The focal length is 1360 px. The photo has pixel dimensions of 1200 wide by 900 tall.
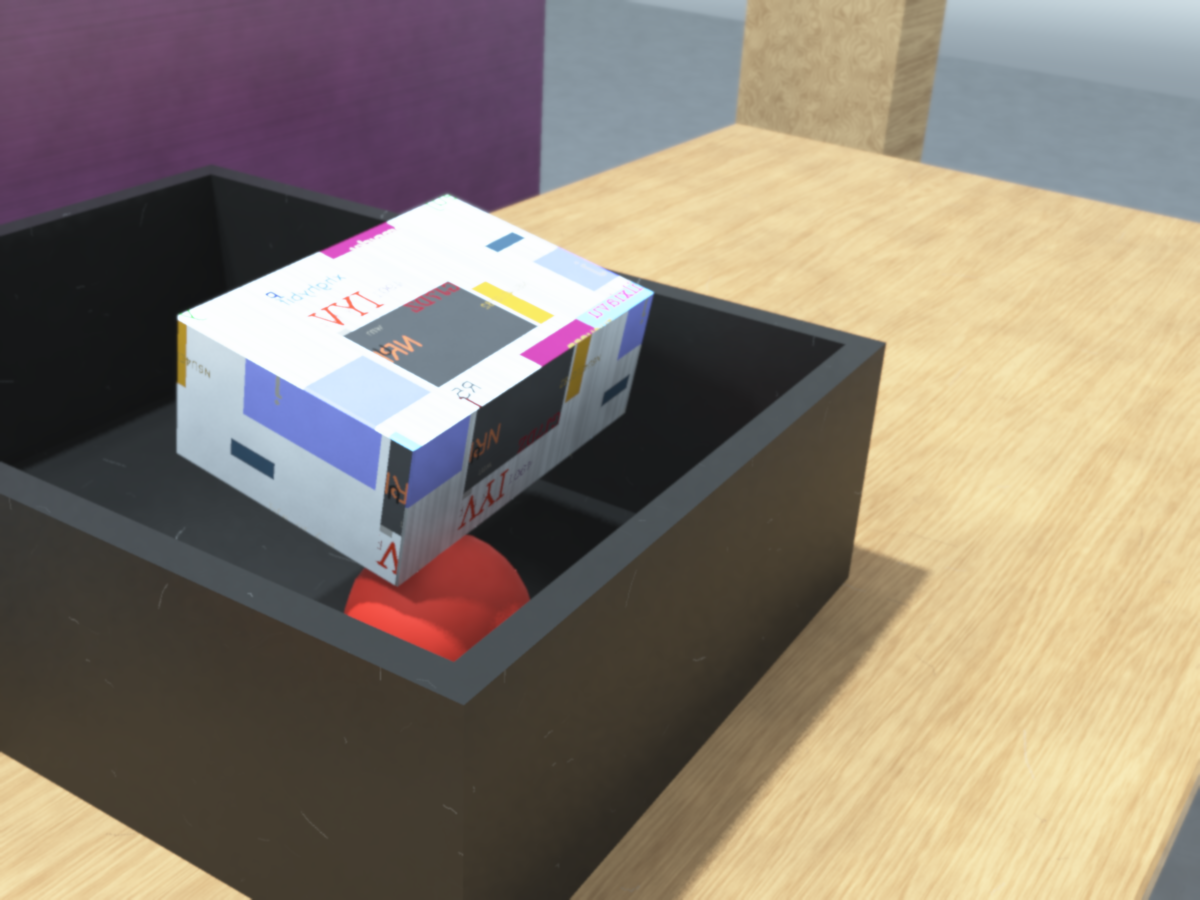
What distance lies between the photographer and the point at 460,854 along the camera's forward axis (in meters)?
0.377

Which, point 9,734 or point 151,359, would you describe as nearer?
point 9,734

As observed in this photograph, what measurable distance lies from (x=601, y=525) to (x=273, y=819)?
27.3 cm

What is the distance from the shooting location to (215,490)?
0.673 m

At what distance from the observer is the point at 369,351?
0.487 meters

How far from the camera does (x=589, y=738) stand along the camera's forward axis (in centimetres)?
42.9

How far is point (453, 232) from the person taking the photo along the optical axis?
1.877ft

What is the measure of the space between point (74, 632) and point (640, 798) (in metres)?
0.201

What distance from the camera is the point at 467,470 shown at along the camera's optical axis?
486 mm

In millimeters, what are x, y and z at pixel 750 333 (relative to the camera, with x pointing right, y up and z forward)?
(66, 51, 600)

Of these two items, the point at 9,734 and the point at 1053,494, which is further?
the point at 1053,494

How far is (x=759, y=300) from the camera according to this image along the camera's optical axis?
0.947m

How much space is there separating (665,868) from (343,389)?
0.650 ft

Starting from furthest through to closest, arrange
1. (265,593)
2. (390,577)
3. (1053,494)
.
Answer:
(1053,494)
(390,577)
(265,593)

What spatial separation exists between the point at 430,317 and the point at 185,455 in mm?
106

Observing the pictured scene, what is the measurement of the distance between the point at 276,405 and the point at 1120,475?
48.0 centimetres

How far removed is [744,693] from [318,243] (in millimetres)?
339

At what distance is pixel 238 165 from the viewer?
118.7 cm

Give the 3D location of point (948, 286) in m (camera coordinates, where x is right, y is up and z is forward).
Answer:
(0.254, 0.119, 0.991)

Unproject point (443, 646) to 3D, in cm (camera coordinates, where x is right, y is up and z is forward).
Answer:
(-5.6, -7.0, 48.5)

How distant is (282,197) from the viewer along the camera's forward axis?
72.1cm

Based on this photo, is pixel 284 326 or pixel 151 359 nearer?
pixel 284 326

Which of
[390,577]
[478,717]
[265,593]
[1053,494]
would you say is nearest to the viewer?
[478,717]
